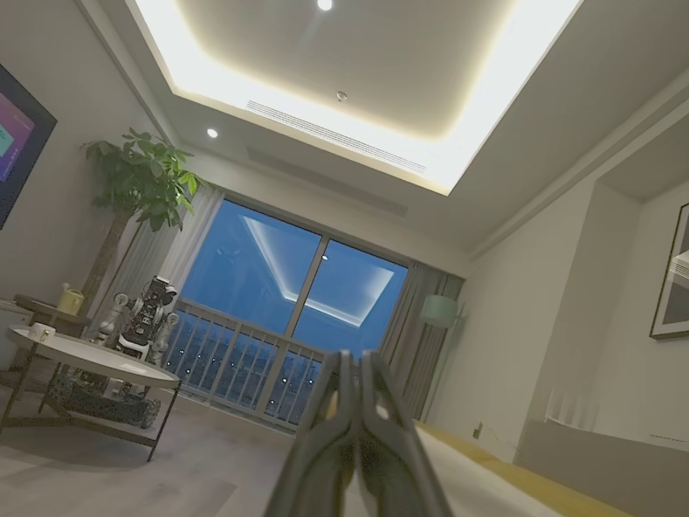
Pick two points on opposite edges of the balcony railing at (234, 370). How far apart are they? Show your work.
True size ≈ 70.2 cm
Edges: (222, 405), (252, 324)
Apparent size = √((252 − 222)² + (405 − 324)²) = 86 px
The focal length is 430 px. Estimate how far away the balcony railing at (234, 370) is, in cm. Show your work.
Distance from the camera = focal length × true size / apparent size = 430 × 70.2 / 86 = 351.0 cm
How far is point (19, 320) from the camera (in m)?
2.19
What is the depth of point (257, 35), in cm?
245.4
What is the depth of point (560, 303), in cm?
201.1
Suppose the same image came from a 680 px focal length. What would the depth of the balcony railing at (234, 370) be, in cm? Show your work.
Distance from the camera = focal length × true size / apparent size = 680 × 70.2 / 86 = 555.1 cm
